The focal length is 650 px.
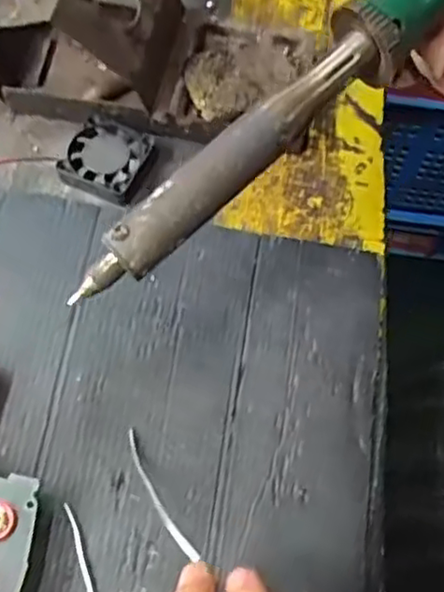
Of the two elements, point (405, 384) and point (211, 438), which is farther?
point (405, 384)

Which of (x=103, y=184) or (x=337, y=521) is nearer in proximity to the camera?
(x=337, y=521)

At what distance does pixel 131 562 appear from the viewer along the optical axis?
272 millimetres

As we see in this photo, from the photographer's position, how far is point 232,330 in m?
0.315

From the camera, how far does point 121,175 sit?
0.349 m

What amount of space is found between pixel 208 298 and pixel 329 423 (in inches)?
3.34

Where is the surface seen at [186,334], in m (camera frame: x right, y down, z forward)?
(-0.017, 0.019, 0.315)

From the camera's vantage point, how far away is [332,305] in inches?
12.65

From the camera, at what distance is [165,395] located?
0.302 meters

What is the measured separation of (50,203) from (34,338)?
76mm

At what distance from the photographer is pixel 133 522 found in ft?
0.917

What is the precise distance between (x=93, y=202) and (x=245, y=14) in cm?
15.6

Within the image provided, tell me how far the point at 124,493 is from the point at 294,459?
7.7 centimetres

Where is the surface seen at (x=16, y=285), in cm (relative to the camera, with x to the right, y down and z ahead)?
(-10.2, -0.5, 33.5)

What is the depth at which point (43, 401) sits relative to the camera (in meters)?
0.304

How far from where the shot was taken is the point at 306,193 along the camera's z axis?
0.356 metres

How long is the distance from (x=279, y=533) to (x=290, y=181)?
0.609 ft

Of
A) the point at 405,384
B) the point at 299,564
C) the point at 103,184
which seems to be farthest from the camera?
the point at 405,384

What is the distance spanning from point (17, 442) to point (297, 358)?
0.439ft

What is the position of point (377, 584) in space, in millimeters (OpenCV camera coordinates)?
(67, 125, 270)

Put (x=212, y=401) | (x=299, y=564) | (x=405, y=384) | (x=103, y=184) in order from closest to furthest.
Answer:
(x=299, y=564) → (x=212, y=401) → (x=103, y=184) → (x=405, y=384)

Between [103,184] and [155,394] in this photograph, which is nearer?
[155,394]

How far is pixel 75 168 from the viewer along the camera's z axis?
1.166 feet
